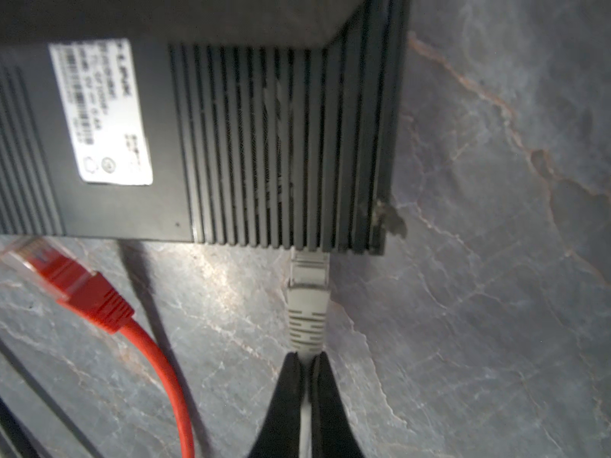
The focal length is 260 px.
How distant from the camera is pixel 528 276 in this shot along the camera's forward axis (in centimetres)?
9.4

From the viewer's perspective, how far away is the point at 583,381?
0.351 feet

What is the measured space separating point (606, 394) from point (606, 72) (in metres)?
0.117

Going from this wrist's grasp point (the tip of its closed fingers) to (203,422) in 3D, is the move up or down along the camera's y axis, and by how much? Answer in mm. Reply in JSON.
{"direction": "down", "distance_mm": 45}

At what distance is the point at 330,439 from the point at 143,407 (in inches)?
4.84

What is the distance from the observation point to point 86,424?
0.470ft

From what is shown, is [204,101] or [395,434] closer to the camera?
[204,101]

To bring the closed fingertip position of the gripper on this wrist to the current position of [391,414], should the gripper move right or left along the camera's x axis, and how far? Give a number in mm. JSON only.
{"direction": "right", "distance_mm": 42}

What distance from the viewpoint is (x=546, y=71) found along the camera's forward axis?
7.3cm

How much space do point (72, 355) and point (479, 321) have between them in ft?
0.605

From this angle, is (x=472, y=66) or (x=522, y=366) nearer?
(x=472, y=66)

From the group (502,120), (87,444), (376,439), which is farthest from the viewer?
(87,444)

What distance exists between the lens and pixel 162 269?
10.6cm

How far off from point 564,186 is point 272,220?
94 mm

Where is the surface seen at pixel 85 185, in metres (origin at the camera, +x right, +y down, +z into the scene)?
(-0.055, -0.010, 0.063)

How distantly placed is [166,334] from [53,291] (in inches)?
1.78

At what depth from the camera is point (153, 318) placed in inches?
4.50

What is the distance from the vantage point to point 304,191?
0.061 metres

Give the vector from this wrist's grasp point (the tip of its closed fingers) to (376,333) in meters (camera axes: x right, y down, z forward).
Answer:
(0.031, -0.007, 0.011)

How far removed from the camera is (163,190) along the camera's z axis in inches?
2.45

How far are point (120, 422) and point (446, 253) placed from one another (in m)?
0.181

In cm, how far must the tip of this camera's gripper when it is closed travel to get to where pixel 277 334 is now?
1.9

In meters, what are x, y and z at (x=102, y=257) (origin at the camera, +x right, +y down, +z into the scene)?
(-0.084, 0.011, 0.106)

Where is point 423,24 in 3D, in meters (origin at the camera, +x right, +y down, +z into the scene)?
(0.033, -0.054, 0.071)

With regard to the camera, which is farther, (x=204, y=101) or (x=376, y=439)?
(x=376, y=439)

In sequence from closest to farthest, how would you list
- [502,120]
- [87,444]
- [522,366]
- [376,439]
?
[502,120]
[522,366]
[376,439]
[87,444]

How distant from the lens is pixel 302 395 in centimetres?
8.4
